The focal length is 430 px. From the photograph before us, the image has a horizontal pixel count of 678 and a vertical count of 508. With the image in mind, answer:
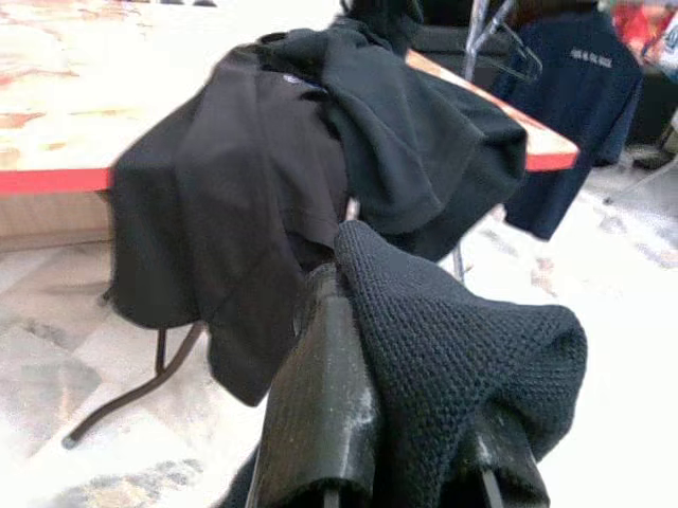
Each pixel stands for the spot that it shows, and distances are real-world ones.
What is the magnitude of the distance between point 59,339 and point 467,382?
1.278m

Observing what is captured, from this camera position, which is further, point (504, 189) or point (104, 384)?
point (104, 384)

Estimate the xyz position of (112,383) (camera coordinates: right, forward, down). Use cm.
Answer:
(-53.6, 98.3, 30.9)

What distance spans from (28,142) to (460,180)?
1.103 feet

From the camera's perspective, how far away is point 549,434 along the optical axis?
0.064 m

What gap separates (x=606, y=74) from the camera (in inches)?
41.88

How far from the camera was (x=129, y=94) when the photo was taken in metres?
0.428

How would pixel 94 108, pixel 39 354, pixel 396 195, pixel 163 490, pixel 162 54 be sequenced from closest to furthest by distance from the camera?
pixel 396 195, pixel 94 108, pixel 162 54, pixel 163 490, pixel 39 354

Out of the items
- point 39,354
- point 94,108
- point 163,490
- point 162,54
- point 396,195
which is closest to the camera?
point 396,195

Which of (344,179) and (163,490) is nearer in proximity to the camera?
(344,179)

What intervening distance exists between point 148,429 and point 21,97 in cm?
73.3

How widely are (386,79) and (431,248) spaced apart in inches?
5.49

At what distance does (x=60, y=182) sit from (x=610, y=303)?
1437 mm

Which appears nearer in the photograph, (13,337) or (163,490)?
(163,490)

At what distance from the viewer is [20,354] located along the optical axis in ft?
3.388

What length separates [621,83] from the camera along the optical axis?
1.050 meters

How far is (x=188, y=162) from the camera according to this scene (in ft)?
0.919

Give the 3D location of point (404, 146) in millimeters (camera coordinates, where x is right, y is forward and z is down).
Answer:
(43, 309, -75)

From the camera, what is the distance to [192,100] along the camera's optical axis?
351 mm

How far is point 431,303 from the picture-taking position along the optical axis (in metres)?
0.063

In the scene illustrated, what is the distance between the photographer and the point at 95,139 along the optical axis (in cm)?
34.0

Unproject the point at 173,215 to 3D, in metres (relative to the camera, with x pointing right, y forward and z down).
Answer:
(-0.121, 0.302, -0.025)

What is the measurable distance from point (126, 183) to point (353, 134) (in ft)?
0.520
